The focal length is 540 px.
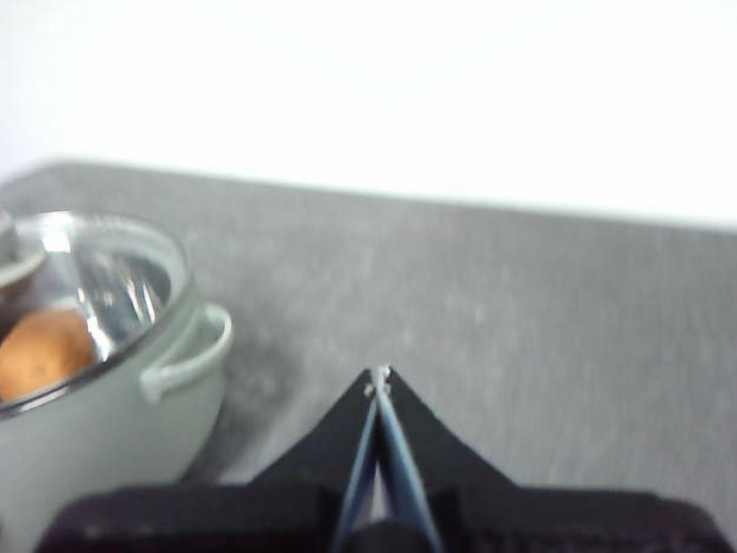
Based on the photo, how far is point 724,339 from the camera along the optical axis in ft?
1.689

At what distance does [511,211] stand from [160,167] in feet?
2.034

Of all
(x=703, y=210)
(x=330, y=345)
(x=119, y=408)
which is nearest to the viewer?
(x=119, y=408)

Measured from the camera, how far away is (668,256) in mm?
650

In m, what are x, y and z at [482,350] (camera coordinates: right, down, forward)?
(0.110, 0.072, 0.515)

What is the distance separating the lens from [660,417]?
17.12 inches

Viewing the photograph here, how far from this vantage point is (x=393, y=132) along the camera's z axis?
0.795 metres

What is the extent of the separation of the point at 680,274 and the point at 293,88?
582 mm

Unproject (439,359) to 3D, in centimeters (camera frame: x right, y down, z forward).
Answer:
(6.8, 7.9, 50.7)

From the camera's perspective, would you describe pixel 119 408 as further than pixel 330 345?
No

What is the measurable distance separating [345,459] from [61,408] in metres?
0.267

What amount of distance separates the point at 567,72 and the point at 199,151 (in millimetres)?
595

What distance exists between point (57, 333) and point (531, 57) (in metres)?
0.607

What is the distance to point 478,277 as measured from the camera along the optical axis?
627 mm

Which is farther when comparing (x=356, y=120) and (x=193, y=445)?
(x=356, y=120)

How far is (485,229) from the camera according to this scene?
0.730 meters

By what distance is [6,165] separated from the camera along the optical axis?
3.555 ft

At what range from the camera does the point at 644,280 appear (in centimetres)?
60.8

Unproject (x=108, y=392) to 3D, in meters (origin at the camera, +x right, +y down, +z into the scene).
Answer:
(-0.148, 0.066, 0.310)

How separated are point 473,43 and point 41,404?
630 millimetres

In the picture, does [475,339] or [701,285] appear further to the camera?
[701,285]

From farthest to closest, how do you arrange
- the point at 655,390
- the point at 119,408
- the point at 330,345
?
1. the point at 330,345
2. the point at 655,390
3. the point at 119,408

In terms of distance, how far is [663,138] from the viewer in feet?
2.217
